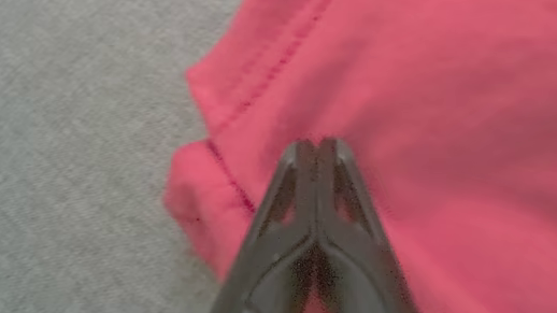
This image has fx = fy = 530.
### delta depth the spot at pixel (55, 110) vs the spot at pixel (47, 292)?
0.024 m

### How much distance separates the camera from the spot at pixel (148, 249)?
0.137 m

### Okay, how far behind the spot at pixel (132, 180) does the spot at pixel (120, 18) sit?
0.028 m

### the depth at the spot at pixel (119, 128)?
0.155 m

### What's the depth of the spot at pixel (184, 34) in this frame?
0.164 m

